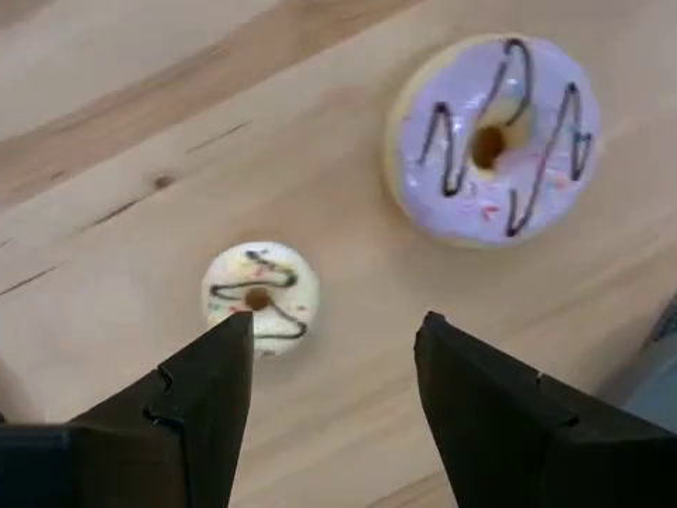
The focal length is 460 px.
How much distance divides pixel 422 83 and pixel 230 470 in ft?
0.457

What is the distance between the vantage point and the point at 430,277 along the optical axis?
0.205 m

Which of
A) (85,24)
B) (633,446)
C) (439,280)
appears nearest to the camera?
(633,446)

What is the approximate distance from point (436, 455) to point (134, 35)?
0.227m

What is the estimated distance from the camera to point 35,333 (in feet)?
0.586

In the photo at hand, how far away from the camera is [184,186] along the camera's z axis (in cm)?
17.6

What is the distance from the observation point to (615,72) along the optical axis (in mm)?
197

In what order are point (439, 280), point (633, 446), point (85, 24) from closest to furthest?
point (633, 446) → point (85, 24) → point (439, 280)

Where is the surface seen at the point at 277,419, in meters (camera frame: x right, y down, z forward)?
(-0.029, 0.077, 0.208)

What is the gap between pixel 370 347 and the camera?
0.682 feet

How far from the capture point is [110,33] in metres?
0.158

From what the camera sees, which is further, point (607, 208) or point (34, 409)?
point (607, 208)

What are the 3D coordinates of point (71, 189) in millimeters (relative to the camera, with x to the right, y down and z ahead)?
(-103, -25, 168)

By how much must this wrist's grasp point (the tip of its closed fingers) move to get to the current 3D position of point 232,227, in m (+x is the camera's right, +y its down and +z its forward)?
(-0.045, -0.031, 0.074)

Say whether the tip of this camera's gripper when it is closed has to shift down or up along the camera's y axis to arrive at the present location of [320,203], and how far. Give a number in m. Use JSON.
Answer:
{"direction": "up", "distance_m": 0.041}

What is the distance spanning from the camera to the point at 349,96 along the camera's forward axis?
180 millimetres

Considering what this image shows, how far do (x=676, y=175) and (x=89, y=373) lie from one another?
27.2 centimetres

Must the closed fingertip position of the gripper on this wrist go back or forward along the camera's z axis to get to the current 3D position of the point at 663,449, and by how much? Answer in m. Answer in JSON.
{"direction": "back", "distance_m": 0.065}

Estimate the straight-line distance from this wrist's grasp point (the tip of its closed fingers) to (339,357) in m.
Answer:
0.100

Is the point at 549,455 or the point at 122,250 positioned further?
the point at 122,250

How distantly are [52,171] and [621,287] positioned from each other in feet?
0.827

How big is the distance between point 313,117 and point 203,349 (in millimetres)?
122

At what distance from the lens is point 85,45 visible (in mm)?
158

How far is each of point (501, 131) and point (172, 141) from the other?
12.5 centimetres

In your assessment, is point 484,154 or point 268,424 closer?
point 484,154

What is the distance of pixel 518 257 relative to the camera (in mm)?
210

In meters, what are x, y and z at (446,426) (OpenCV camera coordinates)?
(0.020, 0.033, 0.088)
